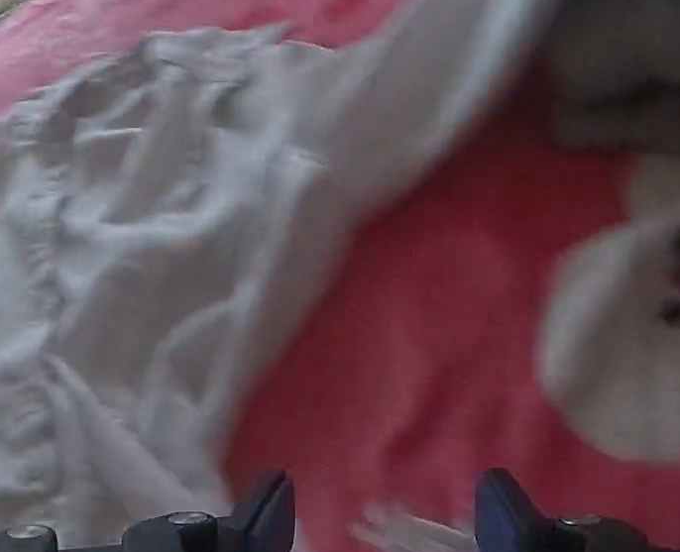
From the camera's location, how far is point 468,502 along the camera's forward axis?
0.827ft

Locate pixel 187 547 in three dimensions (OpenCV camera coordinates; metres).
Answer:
(-0.020, 0.035, 0.090)

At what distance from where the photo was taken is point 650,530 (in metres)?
0.219

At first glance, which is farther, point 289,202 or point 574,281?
point 289,202

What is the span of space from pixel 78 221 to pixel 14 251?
2.50 inches

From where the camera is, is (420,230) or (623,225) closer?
(623,225)

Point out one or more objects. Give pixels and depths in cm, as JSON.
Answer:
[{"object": "red blanket", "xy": [463, 266], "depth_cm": 31.8}]

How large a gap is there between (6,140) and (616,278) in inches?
19.67

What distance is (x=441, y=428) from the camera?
274 mm

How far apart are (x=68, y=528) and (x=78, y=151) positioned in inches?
11.77

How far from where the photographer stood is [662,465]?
0.759 ft

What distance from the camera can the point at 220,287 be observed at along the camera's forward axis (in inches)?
13.70

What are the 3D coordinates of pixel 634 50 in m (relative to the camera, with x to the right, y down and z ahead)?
(0.128, -0.101, 0.297)

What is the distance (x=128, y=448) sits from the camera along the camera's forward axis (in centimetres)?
31.6

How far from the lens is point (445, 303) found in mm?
309

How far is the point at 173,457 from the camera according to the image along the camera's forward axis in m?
0.305

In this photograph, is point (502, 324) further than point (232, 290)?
No

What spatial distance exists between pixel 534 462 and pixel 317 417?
9.3cm
